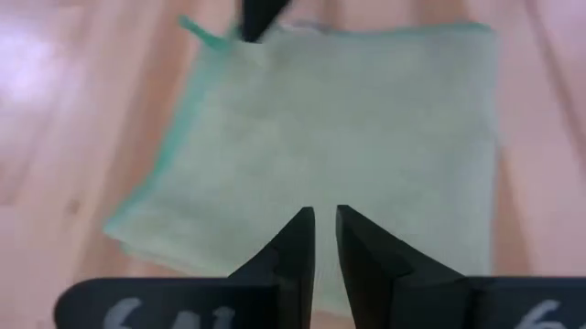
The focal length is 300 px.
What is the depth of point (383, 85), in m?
0.193
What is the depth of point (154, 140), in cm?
20.9
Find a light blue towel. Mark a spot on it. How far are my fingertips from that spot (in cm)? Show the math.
Where the fingertips would meet: at (323, 219), depth: about 11.0 cm
Light blue towel: at (330, 119), depth: about 19.0 cm
Ahead = object depth - fingertip depth = 19.0 - 11.0 = 8.0 cm
Right of the fingertips: about 1.2 cm
Down from the fingertips: about -5.0 cm
Total distance = sqrt(ahead^2 + right^2 + down^2) = sqrt(8.0^2 + 1.2^2 + (-5.0)^2) = 9.5 cm
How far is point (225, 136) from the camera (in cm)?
20.0
